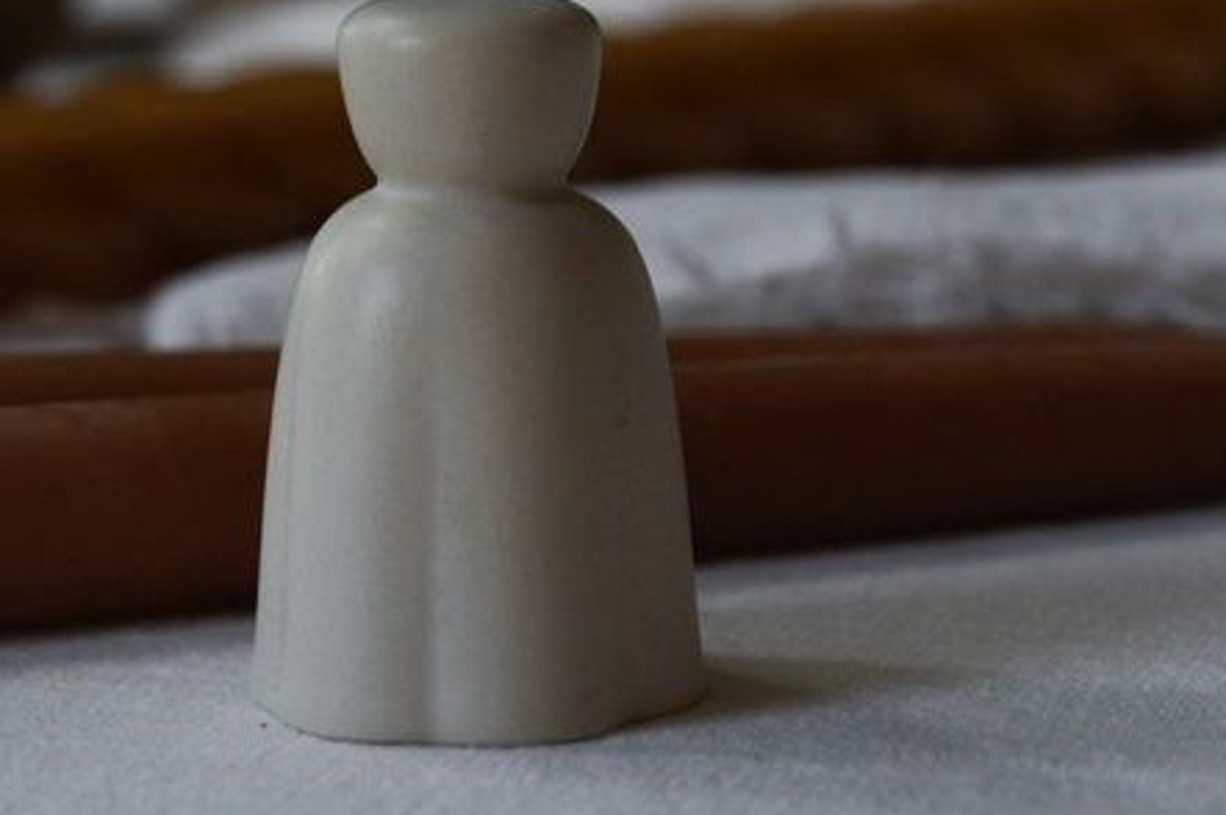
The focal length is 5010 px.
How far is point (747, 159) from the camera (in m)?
0.620
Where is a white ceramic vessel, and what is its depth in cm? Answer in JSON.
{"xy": [475, 411], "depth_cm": 41.5}
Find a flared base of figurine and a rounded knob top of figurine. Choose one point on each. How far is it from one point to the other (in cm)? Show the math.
Flared base of figurine: at (478, 722), depth ≈ 41.0 cm
Rounded knob top of figurine: at (470, 87), depth ≈ 41.7 cm
Difference in the image plane ≈ 5.2 cm
Depth difference = 41.7 − 41.0 = 0.7 cm
Total distance = √(difference in the image plane² + depth difference²) = √(5.2² + 0.7²) = 5.2 cm
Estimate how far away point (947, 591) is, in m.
0.462
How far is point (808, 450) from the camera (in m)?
0.467
